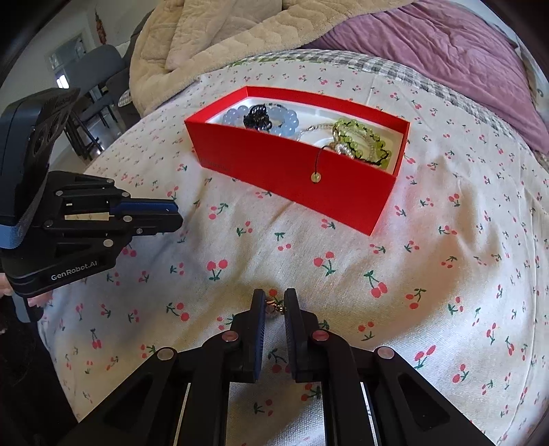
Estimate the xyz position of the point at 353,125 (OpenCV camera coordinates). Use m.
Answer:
(0.066, -0.099, 0.152)

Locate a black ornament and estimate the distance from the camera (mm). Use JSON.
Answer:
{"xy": [257, 116], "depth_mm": 159}

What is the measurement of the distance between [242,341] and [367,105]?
329mm

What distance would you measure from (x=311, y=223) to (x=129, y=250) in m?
0.156

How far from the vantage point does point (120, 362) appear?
4.10 inches

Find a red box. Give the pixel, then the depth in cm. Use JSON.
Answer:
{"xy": [292, 171], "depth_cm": 13.7}

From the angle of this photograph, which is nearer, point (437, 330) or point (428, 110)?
point (437, 330)

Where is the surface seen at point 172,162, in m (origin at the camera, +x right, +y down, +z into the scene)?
(-0.114, -0.089, 0.205)

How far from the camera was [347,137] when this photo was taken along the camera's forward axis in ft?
0.479

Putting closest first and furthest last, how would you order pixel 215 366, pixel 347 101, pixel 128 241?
pixel 215 366 < pixel 128 241 < pixel 347 101

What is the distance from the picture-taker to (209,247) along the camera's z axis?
149 millimetres

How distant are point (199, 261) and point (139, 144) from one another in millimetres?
280

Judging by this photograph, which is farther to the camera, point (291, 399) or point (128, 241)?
point (128, 241)

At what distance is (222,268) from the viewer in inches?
5.53

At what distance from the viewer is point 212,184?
7.17 inches

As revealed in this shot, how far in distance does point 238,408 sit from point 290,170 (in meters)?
0.153

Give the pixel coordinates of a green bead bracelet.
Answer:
[363, 140]

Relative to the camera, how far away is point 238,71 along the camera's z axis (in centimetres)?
33.8

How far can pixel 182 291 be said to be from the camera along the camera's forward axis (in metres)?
0.135

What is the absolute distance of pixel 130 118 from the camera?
0.817 meters

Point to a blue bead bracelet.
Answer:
(284, 120)
